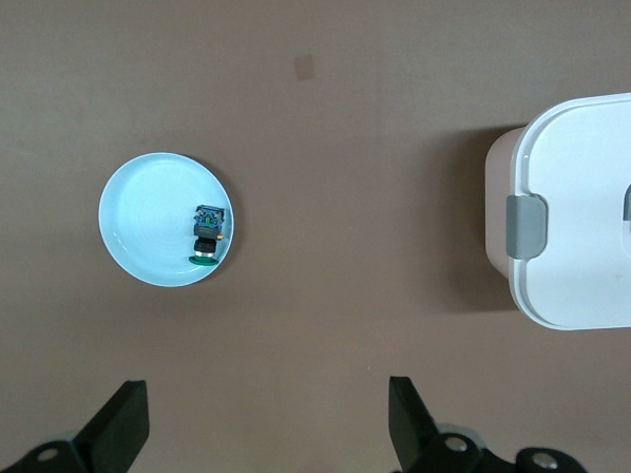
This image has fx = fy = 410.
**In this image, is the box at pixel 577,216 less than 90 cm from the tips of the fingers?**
Yes

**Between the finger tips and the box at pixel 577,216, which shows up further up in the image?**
The box at pixel 577,216

